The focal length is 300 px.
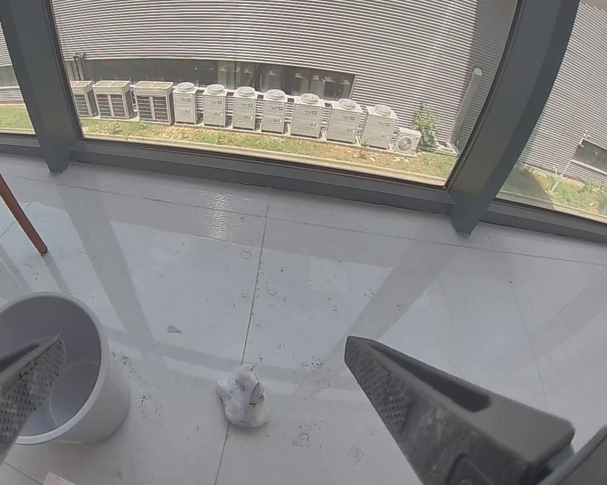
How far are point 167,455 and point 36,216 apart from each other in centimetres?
77.0

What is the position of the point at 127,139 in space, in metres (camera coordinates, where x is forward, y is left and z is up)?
(0.863, 0.602, 0.356)

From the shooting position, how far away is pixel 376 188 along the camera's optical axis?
0.944m

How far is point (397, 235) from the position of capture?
36.20 inches

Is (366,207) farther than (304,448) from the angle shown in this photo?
Yes

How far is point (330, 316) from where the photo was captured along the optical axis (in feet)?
2.322

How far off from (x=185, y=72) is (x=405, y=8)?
0.636 m

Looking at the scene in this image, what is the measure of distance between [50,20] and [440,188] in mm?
1397

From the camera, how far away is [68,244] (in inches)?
25.00

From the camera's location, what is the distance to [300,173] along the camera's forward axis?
3.019 ft

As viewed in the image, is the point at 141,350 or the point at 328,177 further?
the point at 328,177

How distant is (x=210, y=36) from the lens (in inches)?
25.68

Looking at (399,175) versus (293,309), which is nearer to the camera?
(293,309)

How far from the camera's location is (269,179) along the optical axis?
35.85 inches

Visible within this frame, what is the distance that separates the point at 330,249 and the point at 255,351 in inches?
13.56

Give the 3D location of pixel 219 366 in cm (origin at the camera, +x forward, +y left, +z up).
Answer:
(57.8, 15.8, -25.8)

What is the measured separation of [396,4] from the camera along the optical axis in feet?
2.039

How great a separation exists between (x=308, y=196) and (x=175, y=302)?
52.7 cm

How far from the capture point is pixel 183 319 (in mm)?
618

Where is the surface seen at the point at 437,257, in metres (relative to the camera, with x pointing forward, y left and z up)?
(0.890, -0.396, -0.051)

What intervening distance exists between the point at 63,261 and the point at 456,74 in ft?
3.923
